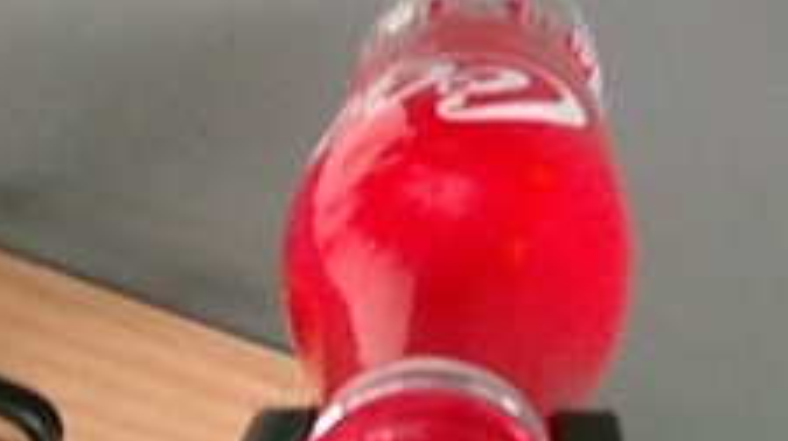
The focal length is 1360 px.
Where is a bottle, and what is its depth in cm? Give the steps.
Location: (460, 218)
Endpoints: (292, 336), (618, 336)
Size in pixels = 618 − 292 = 326 px
Actual size ≈ 4.5 cm
Distance = focal length × actual size / size in pixels = 1360 × 4.5 / 326 = 18.8 cm
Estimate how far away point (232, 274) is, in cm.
57.6
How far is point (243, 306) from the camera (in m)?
0.581
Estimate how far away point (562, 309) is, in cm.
17.9
